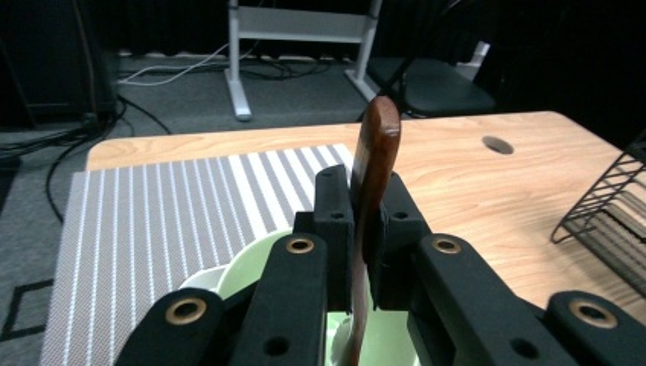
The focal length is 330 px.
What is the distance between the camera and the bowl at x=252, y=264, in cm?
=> Maybe 21.8cm.
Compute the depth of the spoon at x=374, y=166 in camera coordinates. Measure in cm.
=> Somewhere near 7.7cm.
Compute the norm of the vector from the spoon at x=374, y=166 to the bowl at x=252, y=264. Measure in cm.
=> Straight line: 16.3cm.
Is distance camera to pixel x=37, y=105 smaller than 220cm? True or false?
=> True.
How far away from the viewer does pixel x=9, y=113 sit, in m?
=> It's 1.204m away.
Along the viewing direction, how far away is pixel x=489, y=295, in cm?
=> The camera is 5.7cm from pixel x=489, y=295.
